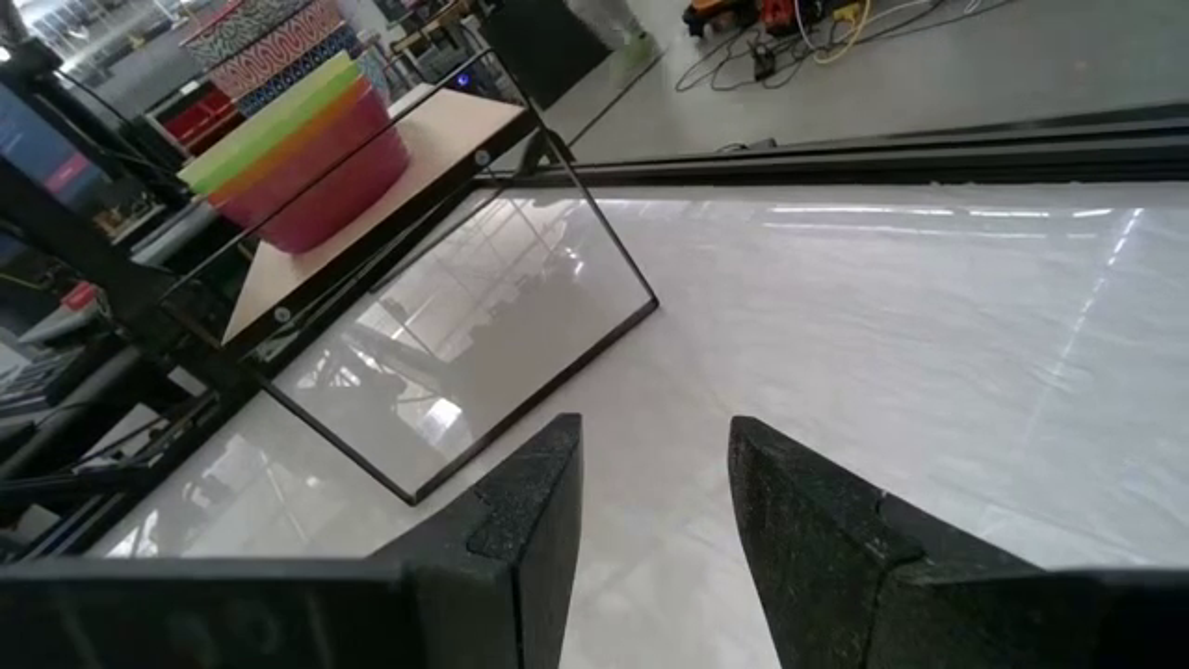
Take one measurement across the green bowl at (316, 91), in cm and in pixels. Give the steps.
Real span: about 12.0 cm
Edge pixels: (190, 186), (353, 63)
Apparent span = sqrt((353 - 190)^2 + (186 - 63)^2) = 204 px
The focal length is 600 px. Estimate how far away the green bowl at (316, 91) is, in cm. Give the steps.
Depth = focal length * real span / apparent span = 600 * 12.0 / 204 = 35.3 cm
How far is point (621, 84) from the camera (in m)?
3.479
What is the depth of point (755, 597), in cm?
25.1
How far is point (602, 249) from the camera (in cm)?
53.6
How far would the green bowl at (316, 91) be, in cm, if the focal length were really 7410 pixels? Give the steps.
Depth = focal length * real span / apparent span = 7410 * 12.0 / 204 = 435.9 cm
